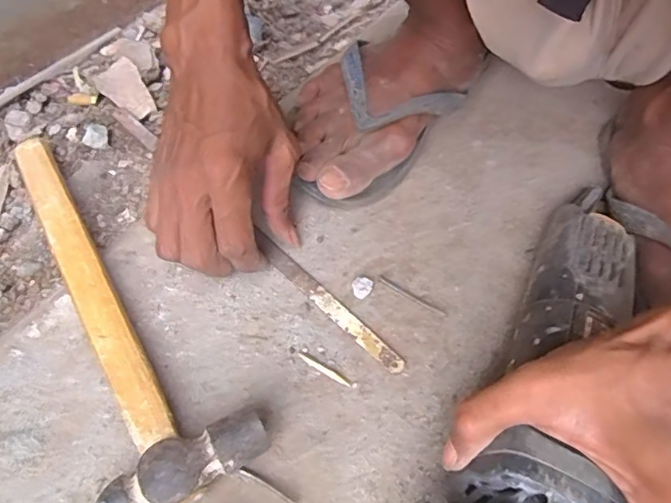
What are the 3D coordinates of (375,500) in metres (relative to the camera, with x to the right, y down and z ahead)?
(0.021, 0.133, 0.294)

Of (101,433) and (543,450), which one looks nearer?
(543,450)

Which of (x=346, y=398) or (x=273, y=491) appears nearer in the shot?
(x=273, y=491)

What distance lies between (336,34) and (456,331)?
0.343 metres

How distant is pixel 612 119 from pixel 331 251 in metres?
0.288

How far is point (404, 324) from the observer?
0.355m

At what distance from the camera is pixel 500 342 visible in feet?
1.168

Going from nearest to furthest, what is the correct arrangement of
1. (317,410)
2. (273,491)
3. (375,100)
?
(273,491) < (317,410) < (375,100)

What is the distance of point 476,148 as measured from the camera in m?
0.452

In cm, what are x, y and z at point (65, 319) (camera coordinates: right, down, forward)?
(-16.9, 4.2, 32.7)

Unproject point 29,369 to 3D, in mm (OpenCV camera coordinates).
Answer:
(-181, 69, 309)

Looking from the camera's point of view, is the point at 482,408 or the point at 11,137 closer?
the point at 482,408

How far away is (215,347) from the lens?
0.330m

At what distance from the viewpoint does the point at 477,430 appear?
247mm

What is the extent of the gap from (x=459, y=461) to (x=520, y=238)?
199 mm

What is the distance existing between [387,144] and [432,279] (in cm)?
10.3

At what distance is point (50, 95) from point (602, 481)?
0.474 m

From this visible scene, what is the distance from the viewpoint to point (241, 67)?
31.7 cm

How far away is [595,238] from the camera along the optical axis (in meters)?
0.343

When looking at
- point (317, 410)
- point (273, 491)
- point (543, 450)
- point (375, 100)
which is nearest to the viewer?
point (543, 450)

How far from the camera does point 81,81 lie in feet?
1.507

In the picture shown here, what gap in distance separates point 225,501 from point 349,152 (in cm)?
24.0

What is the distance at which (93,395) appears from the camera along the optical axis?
305 mm
